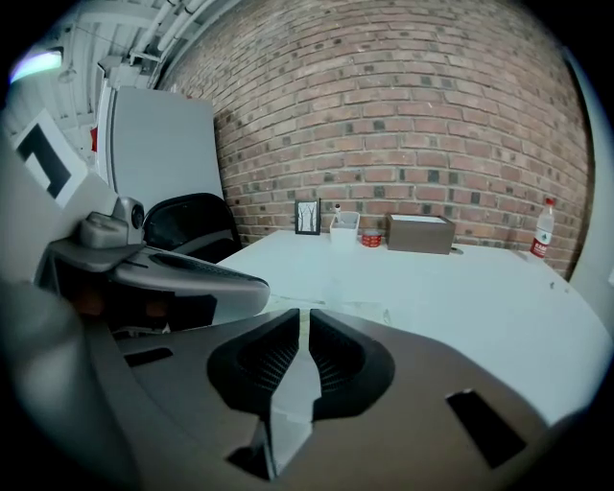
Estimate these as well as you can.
In camera coordinates, the spot at pixel x=205, y=127 has a depth of 51 cm.
Of the spot at pixel x=435, y=303 and the spot at pixel x=382, y=175, the camera is farther from the spot at pixel x=382, y=175.
In this image, the depth of the spot at pixel x=304, y=241 is roughly 54 cm.
From the viewpoint of this photo, the spot at pixel x=221, y=198 is 62 cm away.
From the viewpoint of this photo, the spot at pixel x=296, y=263 is 40 cm away.
